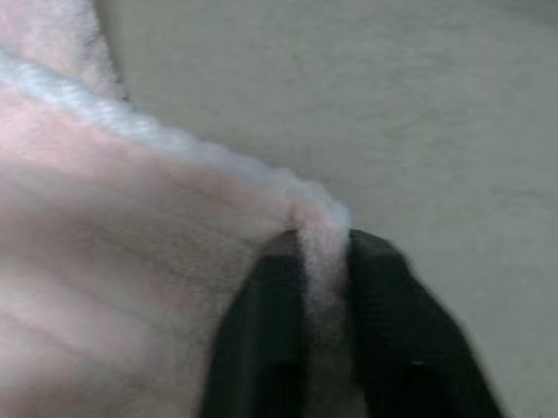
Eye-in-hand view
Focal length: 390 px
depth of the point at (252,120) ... 12 centimetres
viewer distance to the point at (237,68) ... 14 centimetres
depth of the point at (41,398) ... 7 centimetres
